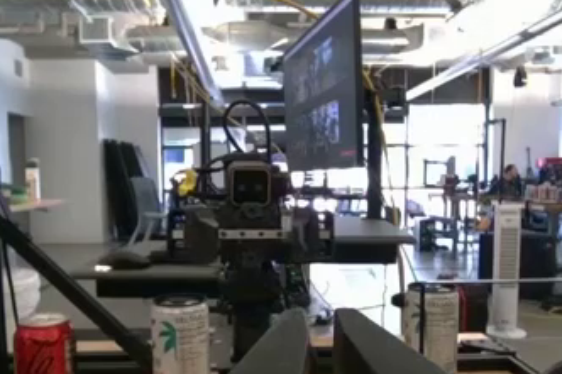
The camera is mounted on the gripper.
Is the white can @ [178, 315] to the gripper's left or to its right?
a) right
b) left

b

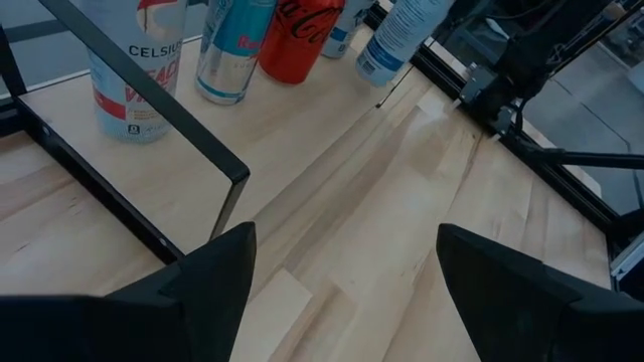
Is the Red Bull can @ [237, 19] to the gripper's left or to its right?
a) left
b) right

a

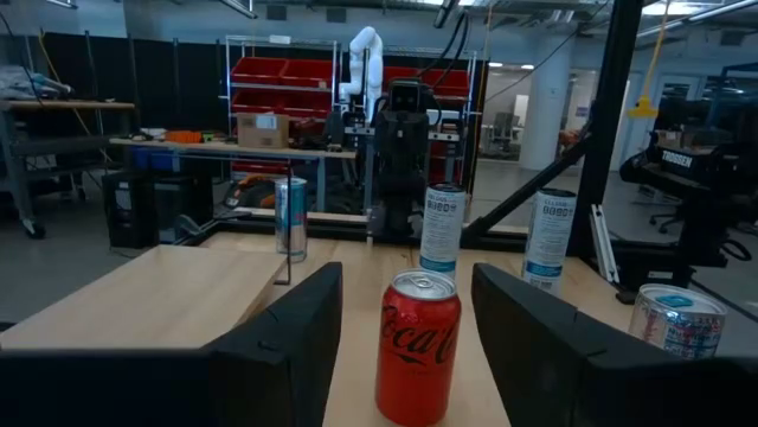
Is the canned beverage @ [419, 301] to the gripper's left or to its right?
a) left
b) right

b

